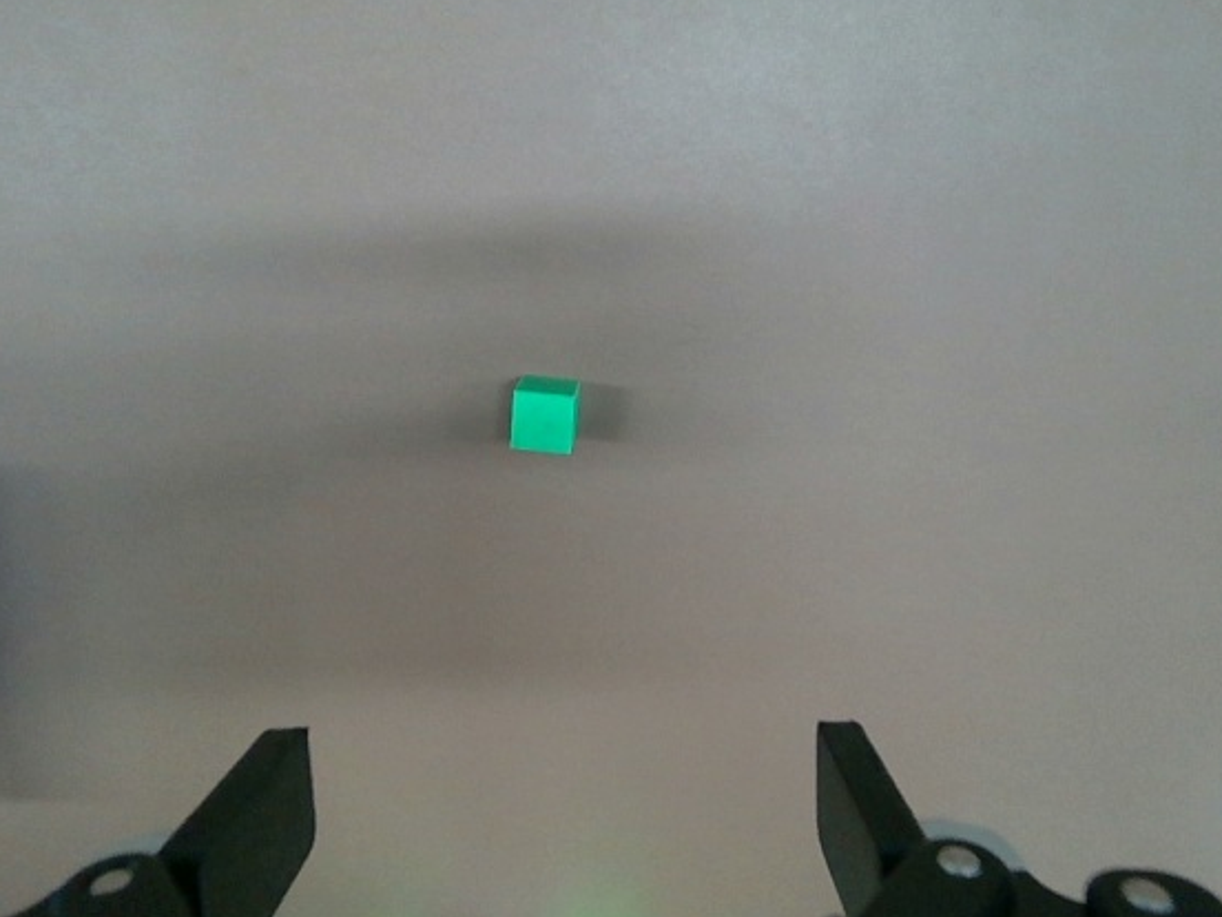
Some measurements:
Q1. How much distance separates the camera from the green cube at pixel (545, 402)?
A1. The depth is 0.481 m.

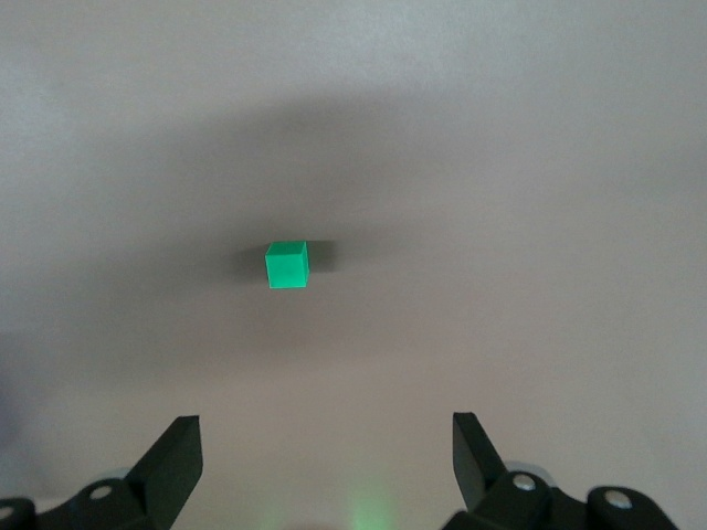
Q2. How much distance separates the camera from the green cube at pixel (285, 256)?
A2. The depth is 0.396 m.

